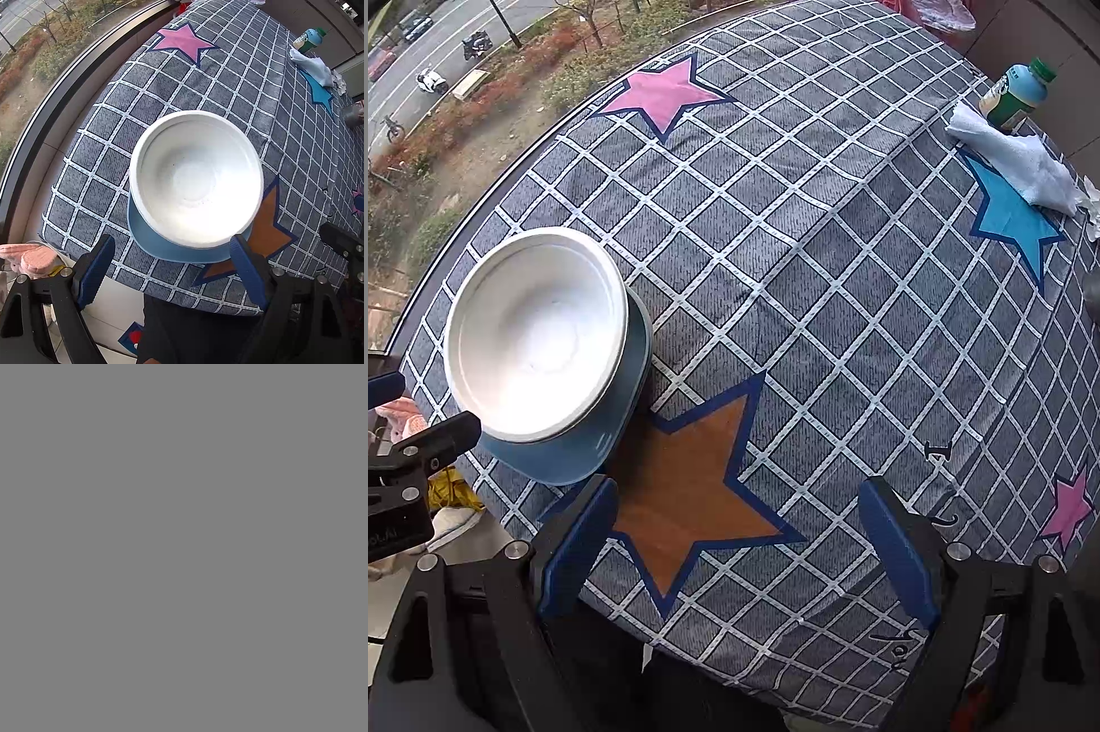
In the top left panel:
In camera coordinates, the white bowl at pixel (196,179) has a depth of 7.5 in.
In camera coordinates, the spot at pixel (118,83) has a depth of 7.7 in.
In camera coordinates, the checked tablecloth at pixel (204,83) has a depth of 9.0 in.
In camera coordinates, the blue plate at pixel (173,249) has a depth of 6.3 in.
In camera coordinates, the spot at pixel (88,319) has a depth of 24.2 in.
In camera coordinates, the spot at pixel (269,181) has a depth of 9.2 in.
